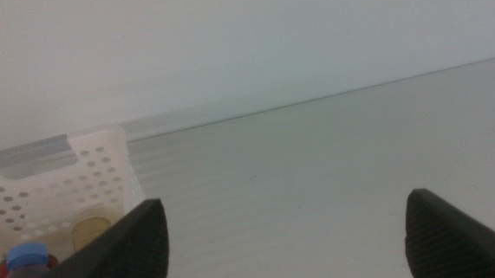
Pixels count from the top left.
Q1. Which side of the fingers is the blue cap on, and how far over? Tell me briefly.
A1. 10.4 inches left, roughly.

Q2. Which way in the onboard image, up or down, gets the tool pointing at the blue cap? Answer in a sentence.
A2. The answer is down.

Q3. Going 5.6 inches along the direction the fingers point: short of the blue cap still? Answer yes or no.
A3. Yes.

